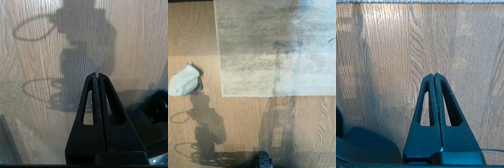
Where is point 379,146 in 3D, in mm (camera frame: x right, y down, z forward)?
(-139, 213, 507)

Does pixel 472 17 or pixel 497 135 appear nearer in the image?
pixel 472 17

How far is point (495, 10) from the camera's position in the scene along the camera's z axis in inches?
15.22

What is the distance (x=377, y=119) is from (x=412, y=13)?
1.218ft

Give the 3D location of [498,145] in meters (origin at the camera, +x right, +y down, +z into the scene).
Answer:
(0.298, 0.235, 0.563)

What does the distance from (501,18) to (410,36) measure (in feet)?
0.81

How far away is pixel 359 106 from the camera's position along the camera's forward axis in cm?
52.6

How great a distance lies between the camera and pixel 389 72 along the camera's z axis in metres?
0.47

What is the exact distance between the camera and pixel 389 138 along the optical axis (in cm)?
57.7

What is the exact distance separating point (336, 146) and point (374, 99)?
197 mm

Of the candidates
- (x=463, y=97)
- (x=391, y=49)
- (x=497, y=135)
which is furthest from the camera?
(x=497, y=135)

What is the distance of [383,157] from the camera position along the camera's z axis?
1.541 ft

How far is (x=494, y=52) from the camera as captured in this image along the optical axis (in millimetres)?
429

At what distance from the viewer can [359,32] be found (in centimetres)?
42.6

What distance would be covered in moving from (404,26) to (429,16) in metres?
0.07

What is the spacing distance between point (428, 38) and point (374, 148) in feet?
1.27

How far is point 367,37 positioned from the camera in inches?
16.97

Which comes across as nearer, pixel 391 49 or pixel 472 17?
pixel 472 17

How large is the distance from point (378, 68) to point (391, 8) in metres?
0.17

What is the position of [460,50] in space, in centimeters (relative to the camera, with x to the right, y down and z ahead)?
(11.8, -9.5, 43.2)

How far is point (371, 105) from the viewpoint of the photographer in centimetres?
52.2

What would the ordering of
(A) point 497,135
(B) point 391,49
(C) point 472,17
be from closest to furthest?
(C) point 472,17, (B) point 391,49, (A) point 497,135

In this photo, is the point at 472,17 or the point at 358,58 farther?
the point at 358,58
